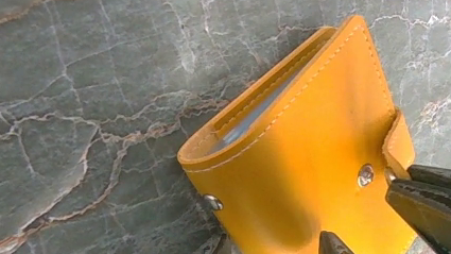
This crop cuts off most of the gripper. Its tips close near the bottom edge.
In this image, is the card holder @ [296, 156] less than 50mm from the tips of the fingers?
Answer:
yes
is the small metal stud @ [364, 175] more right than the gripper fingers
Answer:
yes
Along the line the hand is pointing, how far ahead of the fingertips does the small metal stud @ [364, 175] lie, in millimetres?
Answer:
25
